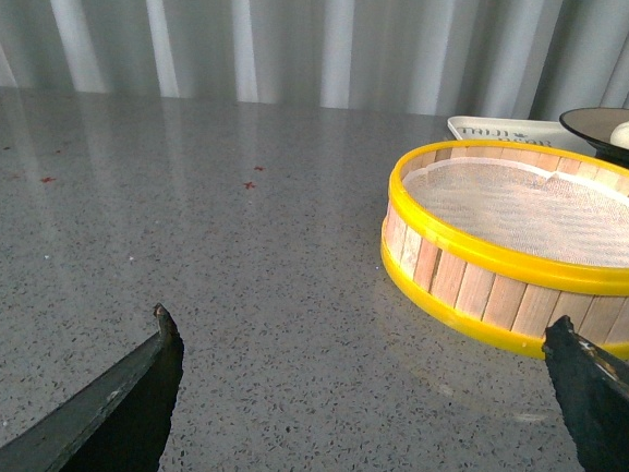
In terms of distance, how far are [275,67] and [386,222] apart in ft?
1.607

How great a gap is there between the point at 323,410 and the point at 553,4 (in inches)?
27.58

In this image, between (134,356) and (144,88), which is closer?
(134,356)

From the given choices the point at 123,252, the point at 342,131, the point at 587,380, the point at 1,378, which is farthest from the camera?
the point at 342,131

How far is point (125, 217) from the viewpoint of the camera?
0.390m

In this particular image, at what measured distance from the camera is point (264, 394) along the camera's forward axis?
229 mm

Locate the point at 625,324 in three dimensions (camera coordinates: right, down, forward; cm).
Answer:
(17.9, 5.1, 24.5)

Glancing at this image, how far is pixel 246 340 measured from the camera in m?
0.263

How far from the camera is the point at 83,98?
29.89 inches

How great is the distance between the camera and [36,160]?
498 millimetres

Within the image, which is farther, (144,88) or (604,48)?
(144,88)

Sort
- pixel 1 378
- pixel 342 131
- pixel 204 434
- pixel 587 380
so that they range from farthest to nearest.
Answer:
pixel 342 131 → pixel 1 378 → pixel 204 434 → pixel 587 380

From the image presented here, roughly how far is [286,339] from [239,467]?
0.084 metres

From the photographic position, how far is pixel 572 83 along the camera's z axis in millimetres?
712

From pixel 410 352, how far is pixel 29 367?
0.709ft

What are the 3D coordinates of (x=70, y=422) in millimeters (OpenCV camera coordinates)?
(-38, 29, 67)

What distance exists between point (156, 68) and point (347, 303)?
0.632m

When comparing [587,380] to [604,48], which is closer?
[587,380]

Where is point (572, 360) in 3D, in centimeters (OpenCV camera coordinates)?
(5.3, 2.6, 8.8)

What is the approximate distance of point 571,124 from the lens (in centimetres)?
49.0

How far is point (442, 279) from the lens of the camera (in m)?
0.274

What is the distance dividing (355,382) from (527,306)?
0.353ft

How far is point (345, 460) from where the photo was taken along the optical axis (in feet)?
0.648
